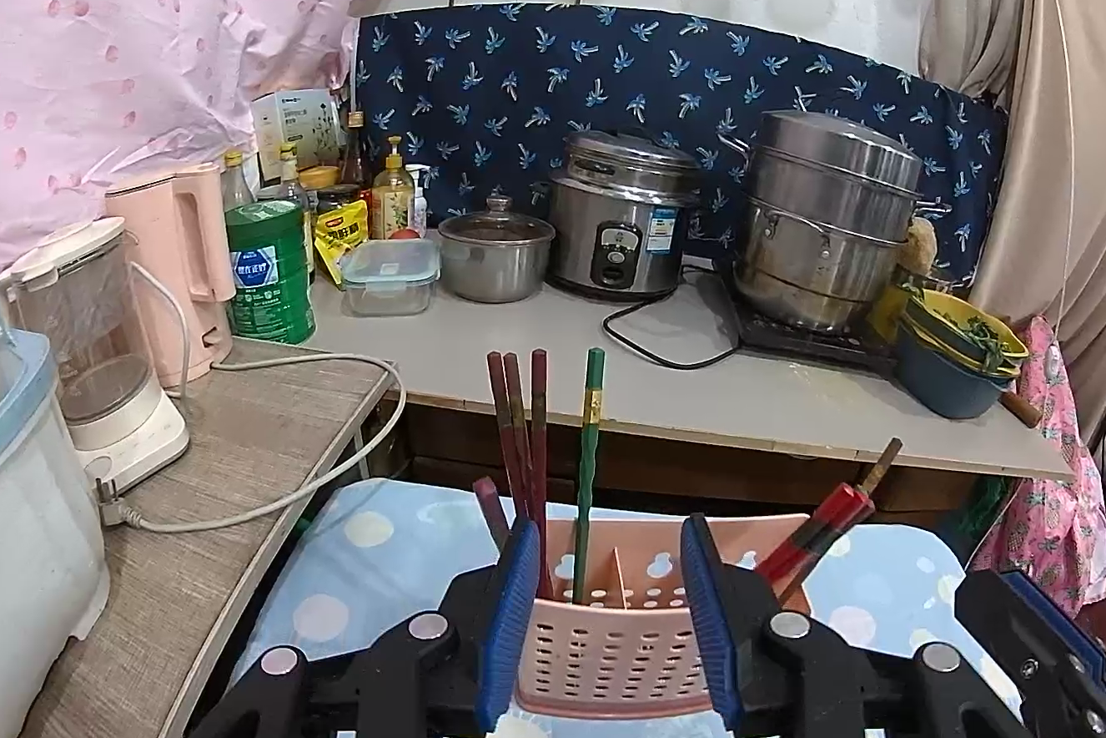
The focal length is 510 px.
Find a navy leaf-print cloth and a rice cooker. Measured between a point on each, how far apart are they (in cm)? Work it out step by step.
Navy leaf-print cloth: pixel (483, 91), depth ≈ 90.3 cm
Rice cooker: pixel (622, 193), depth ≈ 73.8 cm
Gap across the image ≈ 42.2 cm
Depth gap = 90.3 − 73.8 = 16.5 cm
Straight-line distance = √(gap across the image² + depth gap²) = √(42.2² + 16.5²) = 45.3 cm
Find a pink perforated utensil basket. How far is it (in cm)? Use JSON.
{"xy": [617, 656], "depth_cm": 26.6}
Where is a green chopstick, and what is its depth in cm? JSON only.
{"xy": [580, 521], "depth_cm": 28.2}
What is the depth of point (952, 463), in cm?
59.4
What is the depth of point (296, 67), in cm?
69.8
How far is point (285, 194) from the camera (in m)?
0.670
